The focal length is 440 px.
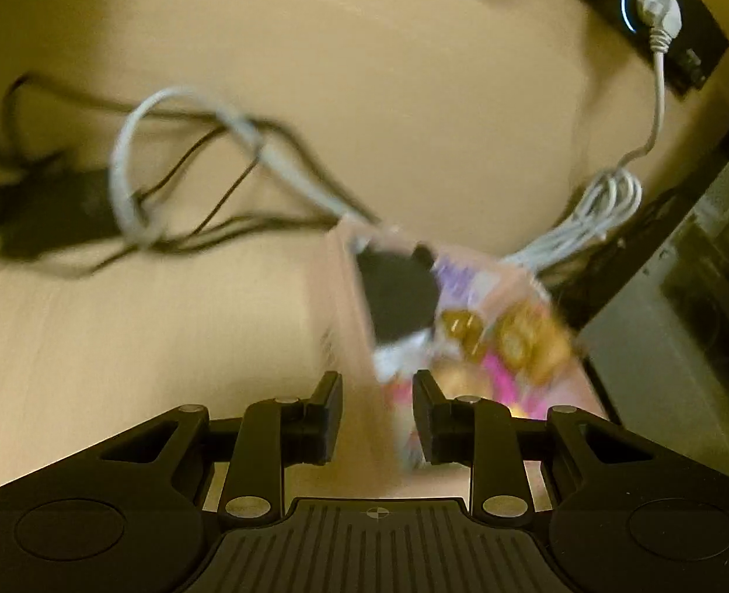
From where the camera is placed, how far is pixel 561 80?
31.2 cm

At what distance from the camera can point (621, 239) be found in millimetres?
416

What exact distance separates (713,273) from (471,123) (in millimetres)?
282

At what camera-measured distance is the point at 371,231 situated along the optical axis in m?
0.320

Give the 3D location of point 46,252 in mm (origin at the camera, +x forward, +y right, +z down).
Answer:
(242, -216, -26)

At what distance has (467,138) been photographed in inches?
13.49

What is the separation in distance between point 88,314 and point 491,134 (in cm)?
33.4

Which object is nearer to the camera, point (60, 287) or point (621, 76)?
point (60, 287)

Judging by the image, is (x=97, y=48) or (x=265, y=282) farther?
(x=265, y=282)

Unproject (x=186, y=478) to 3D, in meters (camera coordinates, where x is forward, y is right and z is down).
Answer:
(0.073, -0.033, 0.034)

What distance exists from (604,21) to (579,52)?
1.51 inches

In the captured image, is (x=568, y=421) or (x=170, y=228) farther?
(x=170, y=228)

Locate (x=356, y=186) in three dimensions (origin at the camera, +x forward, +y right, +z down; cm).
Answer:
(36.0, -0.7, -9.1)

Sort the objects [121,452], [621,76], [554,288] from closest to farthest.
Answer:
[121,452] < [621,76] < [554,288]

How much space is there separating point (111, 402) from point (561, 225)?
0.406 meters

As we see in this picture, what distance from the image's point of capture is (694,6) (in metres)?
0.236

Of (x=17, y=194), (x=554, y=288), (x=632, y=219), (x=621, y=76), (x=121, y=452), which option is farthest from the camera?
(x=554, y=288)

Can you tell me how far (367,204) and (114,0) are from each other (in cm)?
26.5

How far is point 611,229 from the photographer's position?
0.424 metres

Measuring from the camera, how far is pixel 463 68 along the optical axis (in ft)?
0.971

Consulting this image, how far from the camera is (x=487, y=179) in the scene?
1.233 feet

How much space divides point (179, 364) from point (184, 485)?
0.639 feet

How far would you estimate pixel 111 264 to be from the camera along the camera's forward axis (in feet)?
0.885
